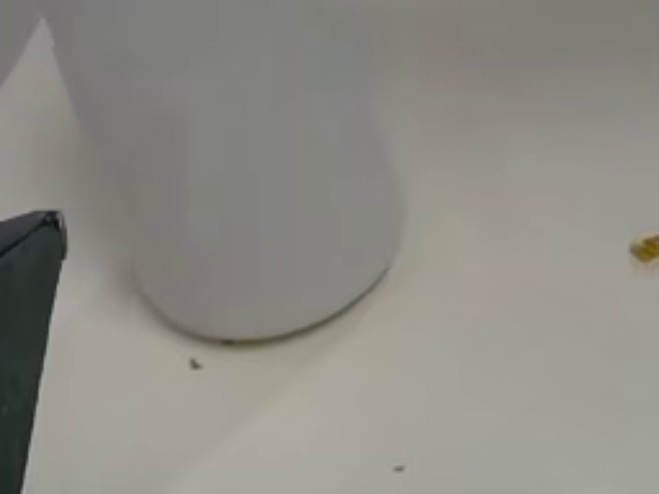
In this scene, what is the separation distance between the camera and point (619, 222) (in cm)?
26.8

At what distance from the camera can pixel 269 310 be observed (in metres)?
0.25

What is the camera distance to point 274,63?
0.734ft

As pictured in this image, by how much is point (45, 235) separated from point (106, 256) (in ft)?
0.71

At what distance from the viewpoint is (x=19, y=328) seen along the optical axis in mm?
89

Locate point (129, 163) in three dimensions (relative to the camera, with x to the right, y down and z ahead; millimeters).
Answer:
(-45, -19, 226)

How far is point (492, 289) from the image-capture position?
0.871 ft

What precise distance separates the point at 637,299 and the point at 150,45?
0.13 m

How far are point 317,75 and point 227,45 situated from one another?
0.03 metres

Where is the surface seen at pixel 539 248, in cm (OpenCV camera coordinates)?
(5.5, 0.0, 27.1)

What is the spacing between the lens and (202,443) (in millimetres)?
257

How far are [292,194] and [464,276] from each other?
0.190ft

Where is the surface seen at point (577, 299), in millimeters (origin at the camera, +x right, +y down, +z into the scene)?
(61, 13, 255)

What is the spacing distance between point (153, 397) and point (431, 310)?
0.08 m

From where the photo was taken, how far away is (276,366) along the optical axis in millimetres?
267

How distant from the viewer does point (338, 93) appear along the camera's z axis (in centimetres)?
24.5

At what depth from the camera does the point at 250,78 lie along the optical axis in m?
0.22

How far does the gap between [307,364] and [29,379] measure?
17.4 cm
